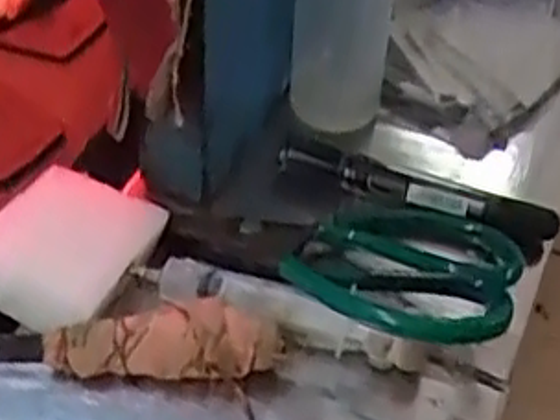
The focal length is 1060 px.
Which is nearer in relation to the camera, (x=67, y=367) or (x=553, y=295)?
(x=67, y=367)

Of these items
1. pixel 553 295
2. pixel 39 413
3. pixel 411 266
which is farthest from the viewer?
pixel 553 295

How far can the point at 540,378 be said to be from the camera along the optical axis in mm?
1354

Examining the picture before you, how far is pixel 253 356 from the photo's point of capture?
17.04 inches

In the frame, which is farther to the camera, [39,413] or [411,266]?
[411,266]

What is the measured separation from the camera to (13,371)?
17.16 inches

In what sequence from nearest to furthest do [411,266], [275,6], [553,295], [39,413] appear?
[39,413]
[411,266]
[275,6]
[553,295]

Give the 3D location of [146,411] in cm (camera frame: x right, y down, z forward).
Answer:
(-5.3, 8.1, 42.9)

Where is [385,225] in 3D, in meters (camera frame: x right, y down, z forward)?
(0.050, 0.007, 0.500)

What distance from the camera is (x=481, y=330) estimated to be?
1.367ft

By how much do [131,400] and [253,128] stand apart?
194mm

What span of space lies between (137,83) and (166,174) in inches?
2.11

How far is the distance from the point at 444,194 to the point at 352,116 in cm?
11.6

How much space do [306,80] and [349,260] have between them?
13.9cm

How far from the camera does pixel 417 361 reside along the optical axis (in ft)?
1.450

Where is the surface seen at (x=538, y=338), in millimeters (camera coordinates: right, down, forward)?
(342, 169, 1382)

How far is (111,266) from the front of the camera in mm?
450

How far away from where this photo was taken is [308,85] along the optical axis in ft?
1.962

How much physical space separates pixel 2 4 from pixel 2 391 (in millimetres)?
298

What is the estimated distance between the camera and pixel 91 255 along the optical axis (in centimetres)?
45.3

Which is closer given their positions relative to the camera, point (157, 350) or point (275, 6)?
point (157, 350)

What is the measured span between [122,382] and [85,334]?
2.5 centimetres

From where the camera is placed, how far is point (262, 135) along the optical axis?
1.929 feet
